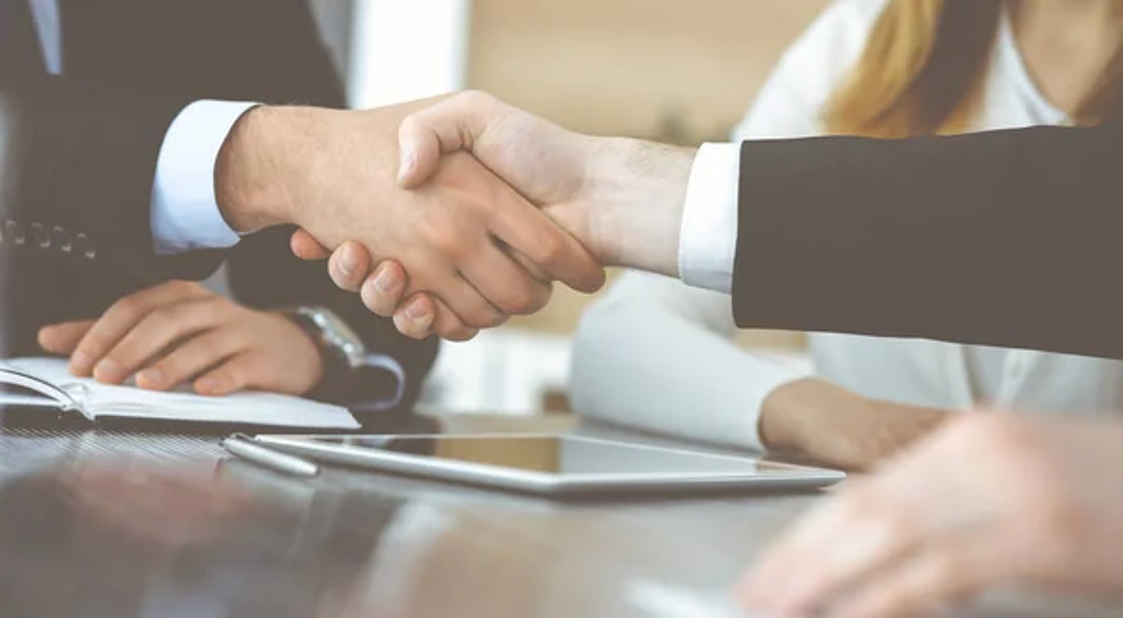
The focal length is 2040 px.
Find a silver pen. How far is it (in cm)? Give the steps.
Pixel: (268, 457)
Edges: (219, 442), (319, 472)
Span in pixels = √((319 − 219)² + (472 − 442)²) = 104 px
Real span ≈ 4.7 cm
Distance from the camera = focal length × real span / span in pixels = 2040 × 4.7 / 104 = 92.2 cm
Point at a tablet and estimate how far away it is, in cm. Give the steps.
Pixel: (558, 463)
Edges: (261, 441), (839, 480)
Span in pixels = √((839 − 261)² + (480 − 441)²) = 579 px
Real span ≈ 26.3 cm
Distance from the camera = focal length × real span / span in pixels = 2040 × 26.3 / 579 = 92.7 cm
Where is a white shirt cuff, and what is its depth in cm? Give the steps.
Pixel: (193, 180)
Edges: (180, 251), (206, 102)
Span in pixels = √((206 − 180)² + (251 − 102)²) = 151 px
Real span ≈ 9.2 cm
Distance from the camera = focal length × real span / span in pixels = 2040 × 9.2 / 151 = 124.3 cm
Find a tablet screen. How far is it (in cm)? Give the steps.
Pixel: (554, 456)
Edges: (311, 441), (790, 470)
Span in pixels = √((790 − 311)² + (470 − 441)²) = 480 px
Real span ≈ 22.5 cm
Distance from the camera = focal length × real span / span in pixels = 2040 × 22.5 / 480 = 95.6 cm
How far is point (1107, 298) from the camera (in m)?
1.08
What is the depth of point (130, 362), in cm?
117.4
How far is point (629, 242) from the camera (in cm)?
124.6
